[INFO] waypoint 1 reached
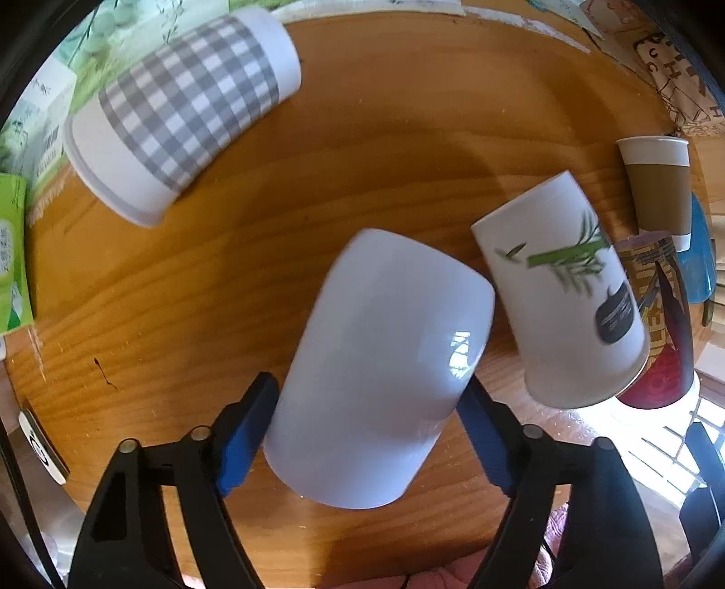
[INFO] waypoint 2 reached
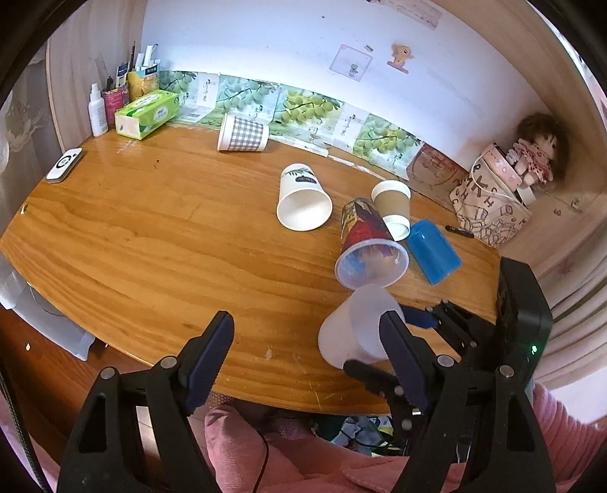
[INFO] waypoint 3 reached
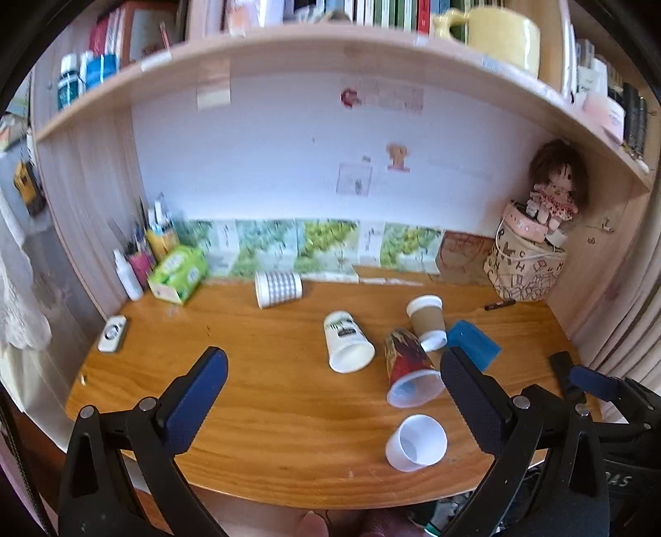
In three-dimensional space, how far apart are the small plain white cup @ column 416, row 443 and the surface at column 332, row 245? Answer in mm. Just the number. 489
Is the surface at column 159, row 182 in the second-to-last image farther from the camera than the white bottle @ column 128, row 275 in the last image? no
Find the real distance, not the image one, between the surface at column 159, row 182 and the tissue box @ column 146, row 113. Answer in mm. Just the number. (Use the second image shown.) 182
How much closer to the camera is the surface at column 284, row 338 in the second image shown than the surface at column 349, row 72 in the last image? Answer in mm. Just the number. 132
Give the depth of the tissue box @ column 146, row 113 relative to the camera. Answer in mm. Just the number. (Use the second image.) 322
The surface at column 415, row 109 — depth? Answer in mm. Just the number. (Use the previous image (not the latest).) 423
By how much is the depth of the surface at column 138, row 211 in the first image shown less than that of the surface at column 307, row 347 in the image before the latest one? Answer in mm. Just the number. 174
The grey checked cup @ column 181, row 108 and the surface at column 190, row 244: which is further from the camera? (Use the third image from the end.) surface at column 190, row 244
